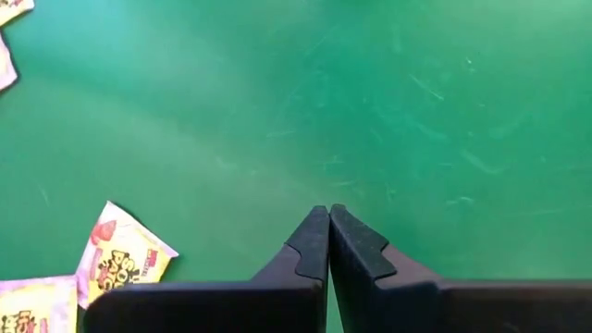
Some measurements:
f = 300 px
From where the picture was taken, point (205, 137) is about 23.4 centimeters away.
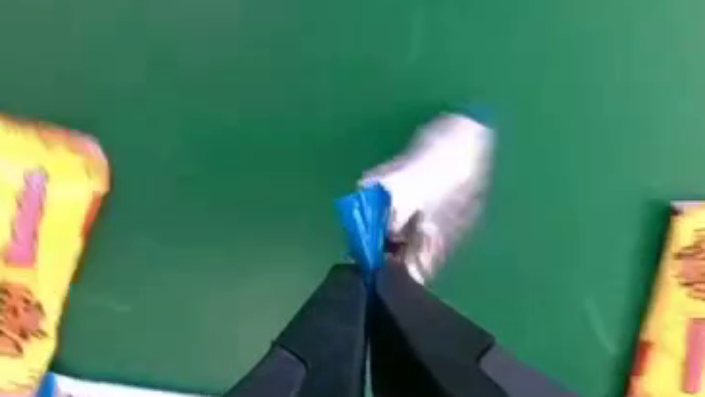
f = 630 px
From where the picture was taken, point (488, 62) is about 18.0 centimeters away.
